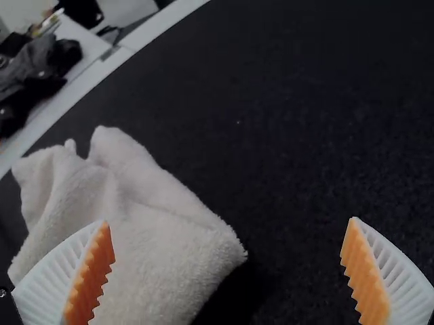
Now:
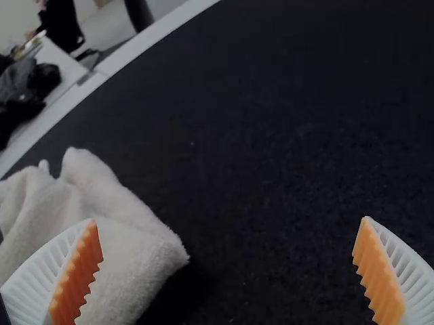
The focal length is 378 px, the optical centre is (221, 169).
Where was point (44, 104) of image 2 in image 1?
[65, 80]
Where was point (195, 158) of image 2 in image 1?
[244, 139]
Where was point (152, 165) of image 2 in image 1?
[193, 146]
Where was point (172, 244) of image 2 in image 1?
[230, 240]
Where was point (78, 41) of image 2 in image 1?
[97, 18]
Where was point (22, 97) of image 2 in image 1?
[42, 73]
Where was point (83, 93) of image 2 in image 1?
[107, 68]
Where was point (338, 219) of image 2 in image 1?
[408, 212]
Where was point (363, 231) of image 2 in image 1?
on the gripper
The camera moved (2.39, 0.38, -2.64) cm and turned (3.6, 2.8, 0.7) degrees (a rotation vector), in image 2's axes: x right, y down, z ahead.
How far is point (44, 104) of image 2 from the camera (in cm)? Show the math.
In image 1: (65, 80)
Lens distortion: too large to triangulate
Depth ~ 73.2 cm
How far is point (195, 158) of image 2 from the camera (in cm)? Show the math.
In image 1: (244, 139)
Lens distortion: small
With the camera's turn undone = (244, 139) rotated by (-3.6, -2.8, -0.7) degrees = (225, 163)
Disparity in x = 225 - 195 = 30 px
Pixels from centre = 225 - 221 = 4 px
Depth = (focal length * move right - pixels from centre * move ahead) / disparity = (378 * 2.39 - 4 * (-2.64)) / 30 = (903.42 - (-10.56)) / 30 = 913.98 / 30 = 30.5 cm
